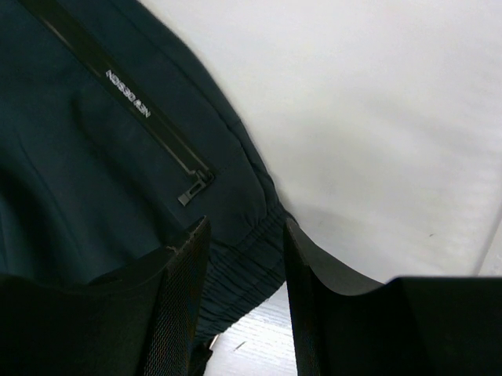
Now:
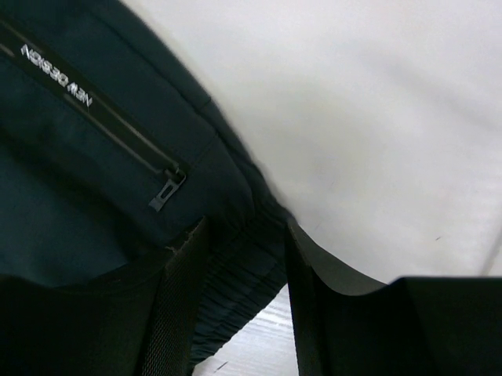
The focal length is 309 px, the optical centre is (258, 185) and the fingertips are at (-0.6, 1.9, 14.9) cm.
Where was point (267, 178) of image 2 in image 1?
[278, 185]
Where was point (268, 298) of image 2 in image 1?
[273, 289]
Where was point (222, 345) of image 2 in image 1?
[231, 325]
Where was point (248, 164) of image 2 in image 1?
[263, 174]
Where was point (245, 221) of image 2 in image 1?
[258, 220]
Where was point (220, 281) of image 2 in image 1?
[231, 271]
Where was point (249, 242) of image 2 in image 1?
[260, 238]
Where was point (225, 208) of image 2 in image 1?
[243, 209]
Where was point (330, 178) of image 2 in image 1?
[332, 184]
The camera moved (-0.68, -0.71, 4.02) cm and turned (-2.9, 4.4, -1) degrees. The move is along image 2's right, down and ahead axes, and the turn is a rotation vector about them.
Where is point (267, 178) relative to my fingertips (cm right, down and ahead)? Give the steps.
In image 1: (278, 185)
Lens distortion: small, but the parallax is too slight for a reliable depth
Depth: about 17.3 cm
Right of the camera = (x - centre x) * depth / focal length = (267 - 258) * 17.3 / 309 = 0.5 cm
Down from the camera = (y - centre y) * depth / focal length = (178 - 185) * 17.3 / 309 = -0.4 cm
From the fingertips = (right, down, depth) - fingertips = (0.5, -0.4, 17.3) - (-0.6, 1.9, 14.9) = (1.1, -2.3, 2.4) cm
Would closing now pinch that exact spot? no
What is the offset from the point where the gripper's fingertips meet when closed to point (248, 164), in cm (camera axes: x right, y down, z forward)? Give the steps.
In image 1: (263, 174)
Lens distortion: small
Corrected for the turn = (263, 174) rotated by (2.9, -4.4, 1) degrees = (240, 158)
Parallax in x = 240 - 248 = -8 px, too small to triangulate
Depth: about 16.7 cm
Right of the camera = (x - centre x) * depth / focal length = (248 - 258) * 16.7 / 309 = -0.5 cm
Down from the camera = (y - centre y) * depth / focal length = (164 - 185) * 16.7 / 309 = -1.1 cm
From the fingertips = (right, down, depth) - fingertips = (-0.5, -1.1, 16.7) - (-0.6, 1.9, 14.9) = (0.1, -3.0, 1.8) cm
Would closing now pinch that exact spot? no
